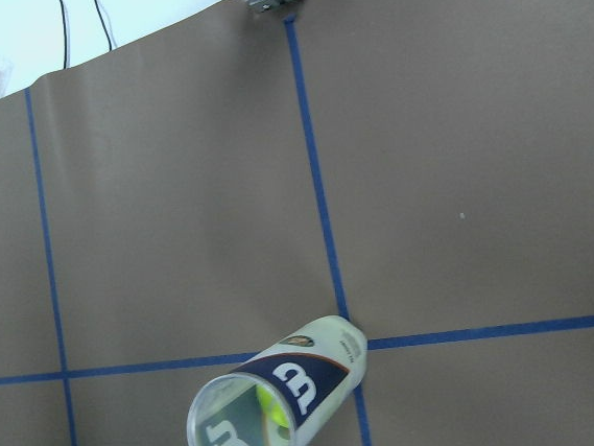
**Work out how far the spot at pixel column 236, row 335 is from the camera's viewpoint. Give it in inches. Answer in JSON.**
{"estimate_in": 21.6}

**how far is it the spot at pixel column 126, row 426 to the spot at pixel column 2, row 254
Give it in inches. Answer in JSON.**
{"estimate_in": 12.2}

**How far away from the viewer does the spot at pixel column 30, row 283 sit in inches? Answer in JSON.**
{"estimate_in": 26.3}

